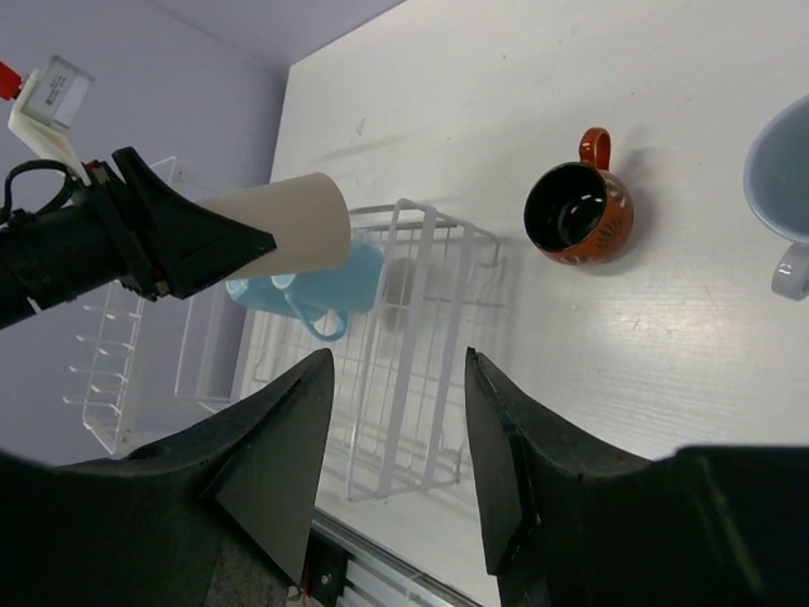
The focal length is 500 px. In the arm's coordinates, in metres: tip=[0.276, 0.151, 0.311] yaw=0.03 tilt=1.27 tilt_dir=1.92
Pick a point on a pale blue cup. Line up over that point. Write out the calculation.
Pale blue cup: at (344, 290)
Spot straight below the gripper: (707, 403)
Gap right in the picture: about -0.299 m
Gap up in the picture: about 0.125 m
Picture right, in the arm's axes = (cos(yaw), sin(yaw)) = (cos(0.03), sin(0.03)) = (1.000, 0.030)
Picture up, in the arm's axes = (-sin(yaw), cos(yaw)) = (-0.030, 1.000)
Move = gap right * picture right + gap up * picture up = -0.299 * (1.000, 0.030) + 0.125 * (-0.030, 1.000) = (-0.303, 0.116) m
Goal = tip + move = (0.276, 0.151) + (-0.303, 0.116) = (-0.027, 0.267) m
Length of the move = sqrt((-0.303)^2 + 0.116^2) = 0.324 m
Lined up to begin with (within 0.02 m)? 0.324 >= 0.02, so no
